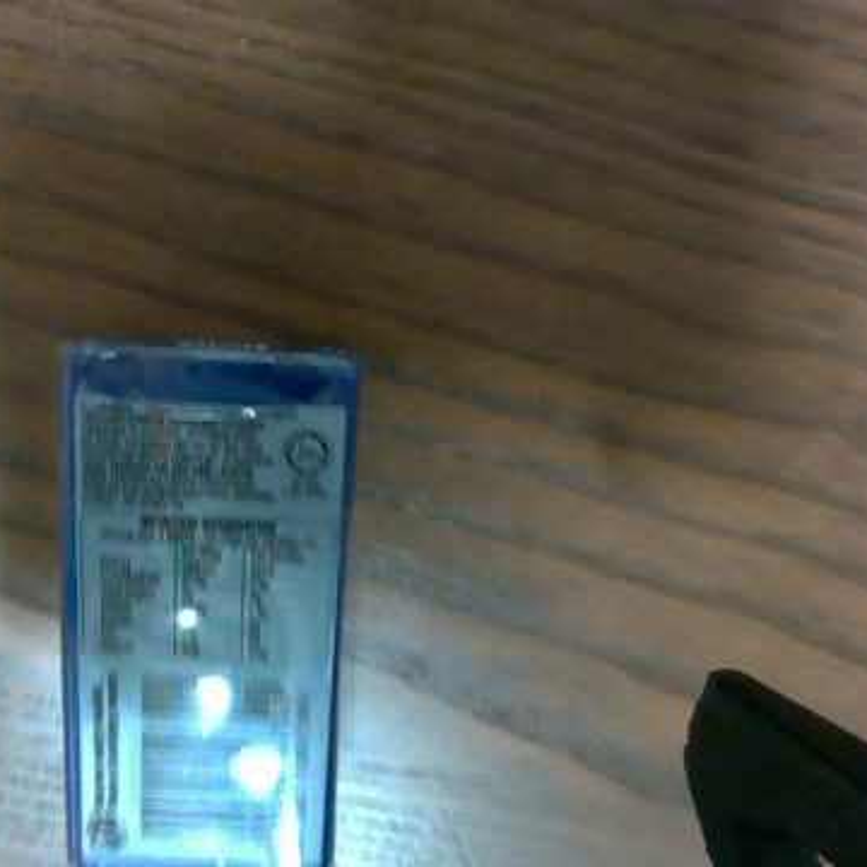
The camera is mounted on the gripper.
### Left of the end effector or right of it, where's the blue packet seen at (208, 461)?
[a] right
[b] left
b

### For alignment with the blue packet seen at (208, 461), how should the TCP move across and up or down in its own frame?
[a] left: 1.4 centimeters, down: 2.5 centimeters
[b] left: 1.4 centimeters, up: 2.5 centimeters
b

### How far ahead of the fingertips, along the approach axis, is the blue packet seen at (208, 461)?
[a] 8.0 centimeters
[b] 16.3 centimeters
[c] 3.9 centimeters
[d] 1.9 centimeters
d

